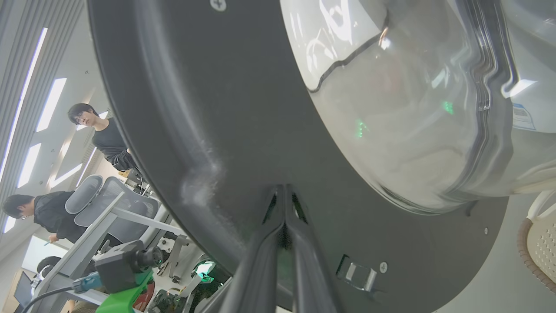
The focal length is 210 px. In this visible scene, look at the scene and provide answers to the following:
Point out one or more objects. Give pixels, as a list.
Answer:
- grey mesh-backed office chair [89, 195]

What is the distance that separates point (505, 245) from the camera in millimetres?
383

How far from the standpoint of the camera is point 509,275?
0.355 m

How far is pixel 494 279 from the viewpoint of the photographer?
1.207ft

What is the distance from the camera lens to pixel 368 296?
0.428 ft

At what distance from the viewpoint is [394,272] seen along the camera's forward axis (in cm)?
14.4
